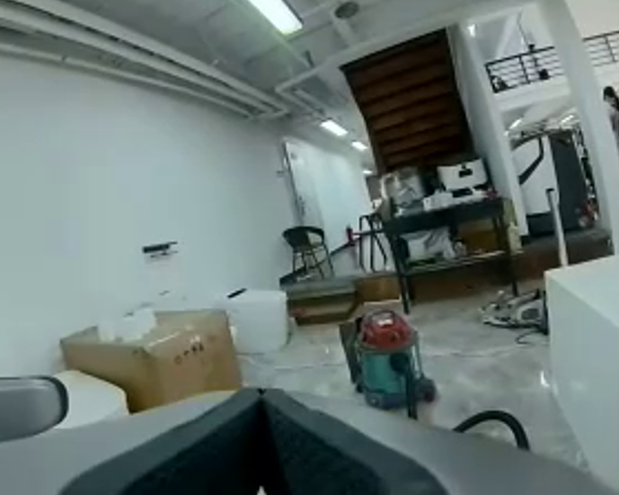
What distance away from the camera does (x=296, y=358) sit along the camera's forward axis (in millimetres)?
2527

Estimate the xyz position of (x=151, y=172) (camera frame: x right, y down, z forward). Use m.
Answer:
(-1.300, -0.623, 2.551)

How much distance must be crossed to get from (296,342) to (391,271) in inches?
51.20

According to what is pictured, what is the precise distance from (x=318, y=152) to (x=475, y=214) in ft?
13.978

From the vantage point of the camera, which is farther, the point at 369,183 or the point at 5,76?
the point at 369,183

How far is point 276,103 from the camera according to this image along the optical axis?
395.8 cm

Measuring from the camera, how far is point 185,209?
285.4 centimetres

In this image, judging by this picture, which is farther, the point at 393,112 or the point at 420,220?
the point at 393,112

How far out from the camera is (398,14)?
2.970 m

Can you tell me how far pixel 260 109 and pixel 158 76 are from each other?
1.731 m

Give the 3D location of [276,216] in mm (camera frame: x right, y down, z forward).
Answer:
(-436, -409, 4428)

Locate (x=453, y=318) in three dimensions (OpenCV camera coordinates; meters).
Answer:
(1.153, 0.568, 2.619)

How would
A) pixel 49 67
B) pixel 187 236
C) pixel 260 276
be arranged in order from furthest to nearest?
pixel 260 276, pixel 187 236, pixel 49 67

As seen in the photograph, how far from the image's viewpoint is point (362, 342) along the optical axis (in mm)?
1656

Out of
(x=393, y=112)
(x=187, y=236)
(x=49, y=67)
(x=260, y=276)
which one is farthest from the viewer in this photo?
(x=393, y=112)

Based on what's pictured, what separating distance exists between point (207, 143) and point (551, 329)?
3.258 metres

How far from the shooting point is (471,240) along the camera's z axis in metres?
3.219

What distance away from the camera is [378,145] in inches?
194.81

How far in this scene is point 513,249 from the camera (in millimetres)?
2987

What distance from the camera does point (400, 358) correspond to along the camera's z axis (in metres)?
1.556

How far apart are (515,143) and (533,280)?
4.716 ft

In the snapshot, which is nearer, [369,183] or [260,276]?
[260,276]

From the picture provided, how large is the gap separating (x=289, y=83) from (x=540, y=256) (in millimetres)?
3108
